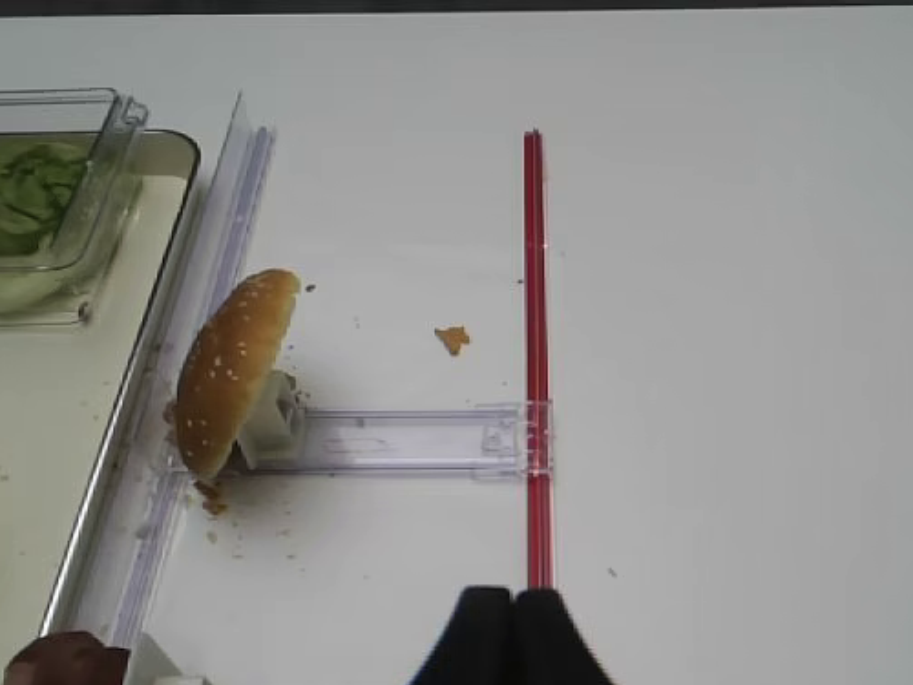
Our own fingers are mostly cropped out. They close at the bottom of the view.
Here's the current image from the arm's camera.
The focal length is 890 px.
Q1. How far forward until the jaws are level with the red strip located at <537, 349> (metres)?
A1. 0.323

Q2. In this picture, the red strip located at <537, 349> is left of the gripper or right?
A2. right

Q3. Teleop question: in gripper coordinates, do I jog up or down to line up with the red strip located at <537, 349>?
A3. down

